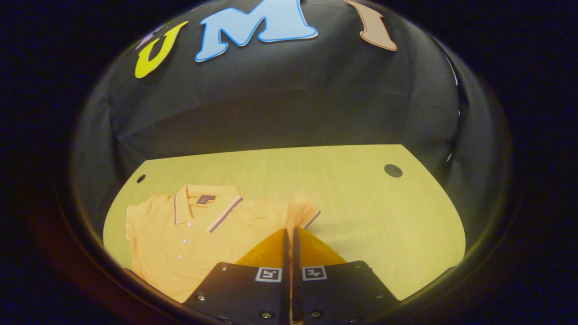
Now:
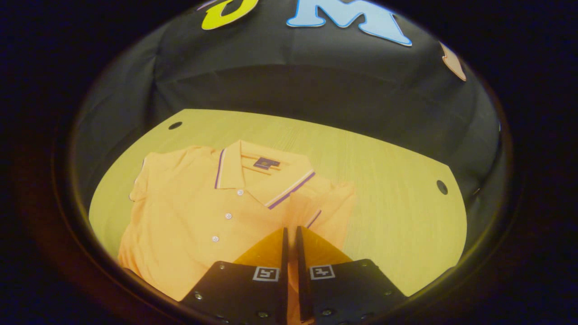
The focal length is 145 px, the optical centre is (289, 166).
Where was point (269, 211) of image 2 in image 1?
[210, 234]
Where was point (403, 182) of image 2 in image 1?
[338, 183]
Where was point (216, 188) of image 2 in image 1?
[176, 224]
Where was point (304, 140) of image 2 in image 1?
[236, 170]
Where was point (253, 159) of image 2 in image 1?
[196, 197]
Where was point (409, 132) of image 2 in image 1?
[344, 129]
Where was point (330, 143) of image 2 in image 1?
[258, 167]
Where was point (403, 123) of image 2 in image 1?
[333, 122]
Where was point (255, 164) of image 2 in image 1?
[198, 201]
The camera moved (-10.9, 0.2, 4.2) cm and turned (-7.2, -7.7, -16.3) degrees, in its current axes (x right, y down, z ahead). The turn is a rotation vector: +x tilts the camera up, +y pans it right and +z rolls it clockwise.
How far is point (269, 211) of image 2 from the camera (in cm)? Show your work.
In image 1: (210, 234)
Lens distortion: too large to triangulate
Estimated depth ≈ 18.0 cm
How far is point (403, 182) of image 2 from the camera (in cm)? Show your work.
In image 1: (338, 183)
Lens distortion: too large to triangulate
Estimated depth ≈ 23.0 cm
